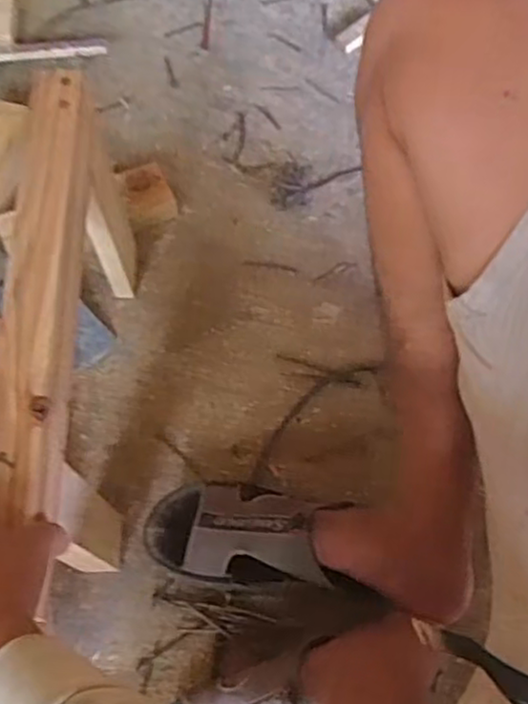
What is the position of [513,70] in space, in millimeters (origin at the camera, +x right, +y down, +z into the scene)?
(159, -172, 482)

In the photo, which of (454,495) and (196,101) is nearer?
(454,495)

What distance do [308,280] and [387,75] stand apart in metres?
0.35

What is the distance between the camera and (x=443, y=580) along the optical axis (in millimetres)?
590

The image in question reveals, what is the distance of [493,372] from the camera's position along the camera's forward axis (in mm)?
476

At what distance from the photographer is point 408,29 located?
508 millimetres

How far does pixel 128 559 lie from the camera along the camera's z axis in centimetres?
70.1

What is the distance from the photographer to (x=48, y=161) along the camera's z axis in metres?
0.62

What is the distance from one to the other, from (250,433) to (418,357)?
25.8 centimetres

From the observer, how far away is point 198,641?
26.11 inches

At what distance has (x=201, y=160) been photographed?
3.007 feet

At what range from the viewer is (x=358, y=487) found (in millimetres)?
734

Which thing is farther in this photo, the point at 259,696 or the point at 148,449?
the point at 148,449

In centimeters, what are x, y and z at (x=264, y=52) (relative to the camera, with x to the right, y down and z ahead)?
(0.5, -37.5, 100.9)

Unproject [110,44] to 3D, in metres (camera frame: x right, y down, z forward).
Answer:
(-0.192, -0.377, 1.002)

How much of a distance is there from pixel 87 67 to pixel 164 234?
0.26 meters

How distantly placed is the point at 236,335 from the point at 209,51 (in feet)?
1.35

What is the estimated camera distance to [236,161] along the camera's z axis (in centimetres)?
92.1

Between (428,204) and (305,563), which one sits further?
(305,563)

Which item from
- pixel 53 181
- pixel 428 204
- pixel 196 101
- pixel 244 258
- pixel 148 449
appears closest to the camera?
pixel 428 204

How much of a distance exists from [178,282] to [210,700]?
0.46 m

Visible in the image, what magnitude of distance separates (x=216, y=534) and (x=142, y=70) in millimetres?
633

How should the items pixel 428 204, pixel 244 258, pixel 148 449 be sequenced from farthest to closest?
pixel 244 258, pixel 148 449, pixel 428 204
